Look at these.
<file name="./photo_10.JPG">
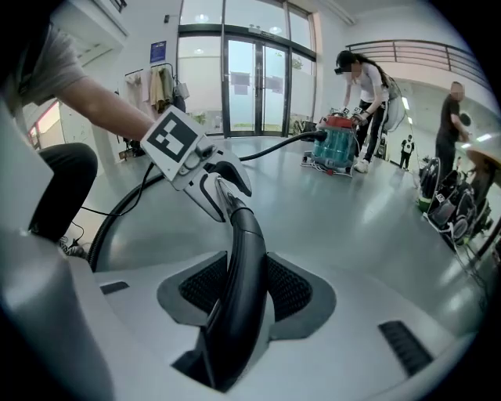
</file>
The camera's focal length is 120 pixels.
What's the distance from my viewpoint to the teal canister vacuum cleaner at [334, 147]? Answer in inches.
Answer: about 29 in
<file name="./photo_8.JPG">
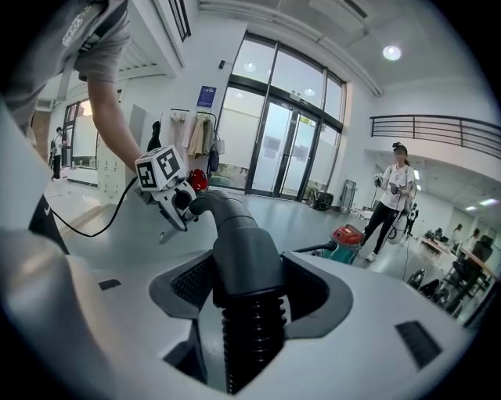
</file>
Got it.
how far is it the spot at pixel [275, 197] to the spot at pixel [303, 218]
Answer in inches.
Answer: about 46 in
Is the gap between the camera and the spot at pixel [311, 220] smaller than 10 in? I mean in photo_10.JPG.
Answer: nope
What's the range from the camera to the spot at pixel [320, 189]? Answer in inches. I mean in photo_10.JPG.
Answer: about 23 in
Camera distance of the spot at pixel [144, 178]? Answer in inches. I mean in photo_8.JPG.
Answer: about 8 in
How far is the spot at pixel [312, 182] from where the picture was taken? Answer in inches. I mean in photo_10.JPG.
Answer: about 26 in
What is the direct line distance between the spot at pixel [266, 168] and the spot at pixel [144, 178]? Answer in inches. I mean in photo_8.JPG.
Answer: about 113 in
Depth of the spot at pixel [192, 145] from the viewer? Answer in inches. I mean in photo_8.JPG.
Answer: about 66 in
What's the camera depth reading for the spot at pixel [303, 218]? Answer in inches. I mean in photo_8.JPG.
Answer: about 86 in
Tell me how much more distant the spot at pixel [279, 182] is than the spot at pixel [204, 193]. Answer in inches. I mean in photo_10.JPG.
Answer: about 18 in
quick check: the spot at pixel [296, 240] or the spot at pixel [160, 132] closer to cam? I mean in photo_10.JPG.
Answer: the spot at pixel [160, 132]
